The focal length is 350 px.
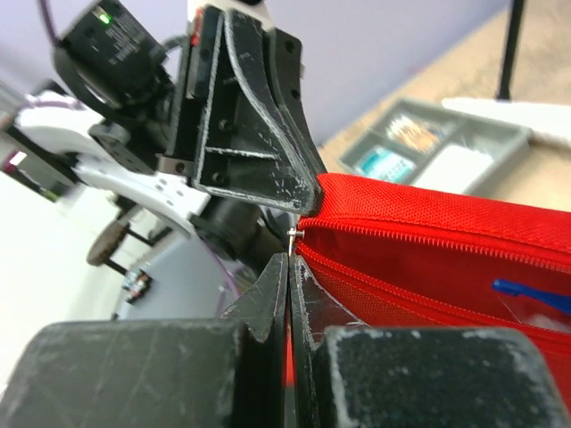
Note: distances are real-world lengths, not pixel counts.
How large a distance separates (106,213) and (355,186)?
9.407 ft

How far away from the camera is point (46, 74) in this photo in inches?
24.70

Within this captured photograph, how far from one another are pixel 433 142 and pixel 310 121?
0.991 ft

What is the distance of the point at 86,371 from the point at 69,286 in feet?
8.816

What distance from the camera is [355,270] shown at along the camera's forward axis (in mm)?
152

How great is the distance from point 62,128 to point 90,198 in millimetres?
2550

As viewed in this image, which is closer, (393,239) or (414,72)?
(393,239)

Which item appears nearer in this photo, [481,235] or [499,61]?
[481,235]

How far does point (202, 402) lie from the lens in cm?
2.9

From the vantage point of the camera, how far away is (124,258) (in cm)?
219.0

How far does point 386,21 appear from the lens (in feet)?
1.986

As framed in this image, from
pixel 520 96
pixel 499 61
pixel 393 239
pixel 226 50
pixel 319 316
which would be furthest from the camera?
pixel 499 61

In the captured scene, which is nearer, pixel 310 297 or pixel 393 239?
pixel 310 297

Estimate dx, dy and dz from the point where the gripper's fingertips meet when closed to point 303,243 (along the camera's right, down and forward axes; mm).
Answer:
(6, -7, 1)

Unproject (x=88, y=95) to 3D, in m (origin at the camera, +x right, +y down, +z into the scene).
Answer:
(-0.147, -0.089, 0.250)

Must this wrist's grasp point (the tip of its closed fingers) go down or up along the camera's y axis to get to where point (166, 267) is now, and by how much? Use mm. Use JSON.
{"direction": "down", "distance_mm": 93}

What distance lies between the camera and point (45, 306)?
6.964ft

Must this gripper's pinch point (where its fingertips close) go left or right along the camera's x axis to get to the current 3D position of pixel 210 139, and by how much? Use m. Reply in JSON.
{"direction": "left", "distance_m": 0.044}

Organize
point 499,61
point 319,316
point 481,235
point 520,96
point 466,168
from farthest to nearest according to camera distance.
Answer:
point 499,61 → point 520,96 → point 466,168 → point 481,235 → point 319,316

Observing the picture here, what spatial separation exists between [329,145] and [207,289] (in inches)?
13.75

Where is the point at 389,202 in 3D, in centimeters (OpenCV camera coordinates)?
(3.8, -0.6, 13.6)

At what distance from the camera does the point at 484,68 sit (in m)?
0.497

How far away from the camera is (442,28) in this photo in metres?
0.616

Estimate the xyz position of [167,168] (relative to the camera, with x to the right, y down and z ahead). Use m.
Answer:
(-0.071, -0.029, 0.197)

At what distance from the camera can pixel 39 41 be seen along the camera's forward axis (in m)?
0.595

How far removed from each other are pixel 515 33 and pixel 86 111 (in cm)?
45.9

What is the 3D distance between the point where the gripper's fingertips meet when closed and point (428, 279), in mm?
61
